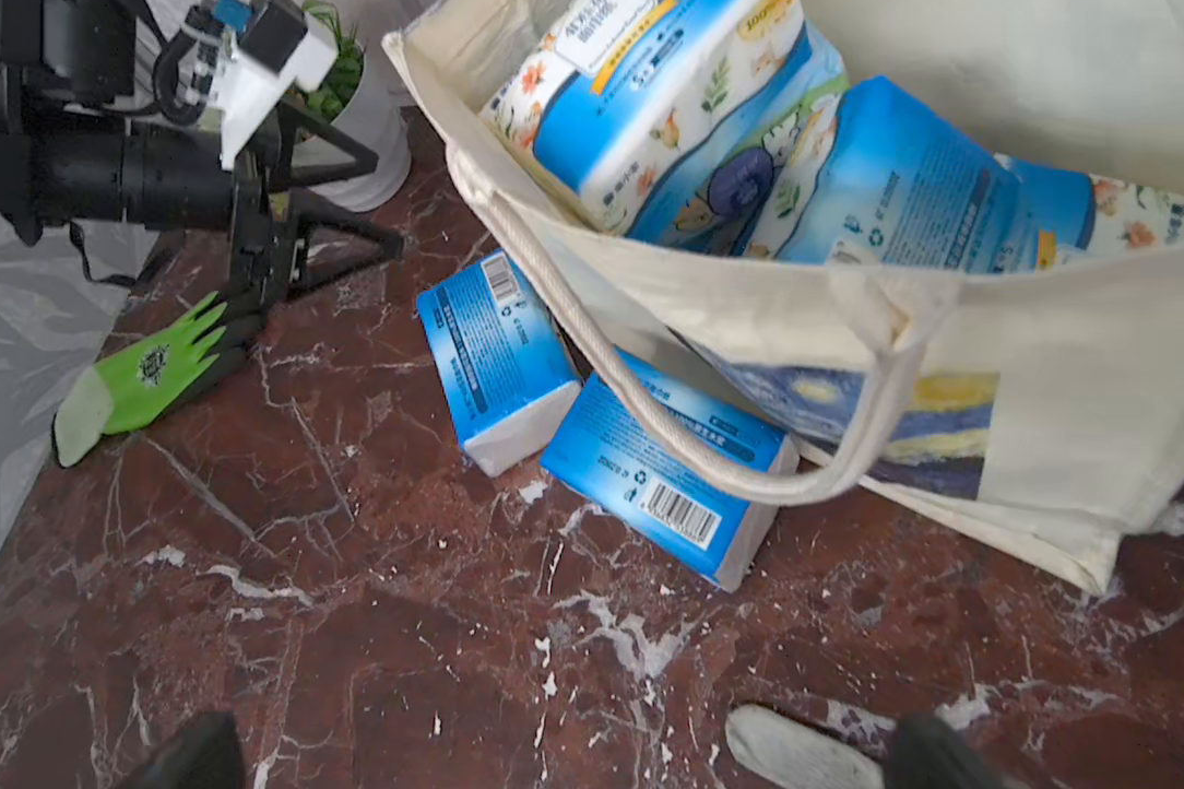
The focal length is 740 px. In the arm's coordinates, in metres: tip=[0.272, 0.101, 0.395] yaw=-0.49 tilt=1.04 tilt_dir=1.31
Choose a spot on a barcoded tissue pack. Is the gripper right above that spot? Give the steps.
Barcoded tissue pack: at (606, 456)
Going straight down, the gripper lands at: (809, 782)
Error right in the image ≈ -0.090 m
Error up in the image ≈ 0.163 m
Image right, in the arm's axes = (cos(yaw), sin(yaw)) = (cos(-0.49), sin(-0.49)) = (0.882, -0.471)
Image up, in the arm's axes = (-sin(yaw), cos(yaw)) = (0.471, 0.882)
Move = error right × image right + error up × image up = -0.090 × (0.882, -0.471) + 0.163 × (0.471, 0.882) = (-0.003, 0.186) m
New position = tip + move = (0.272, 0.101) + (-0.003, 0.186) = (0.269, 0.287) m
Length of the move = √((-0.003)² + 0.186²) = 0.186 m
Lined up (within 0.02 m)? 0.186 ≥ 0.02, so no
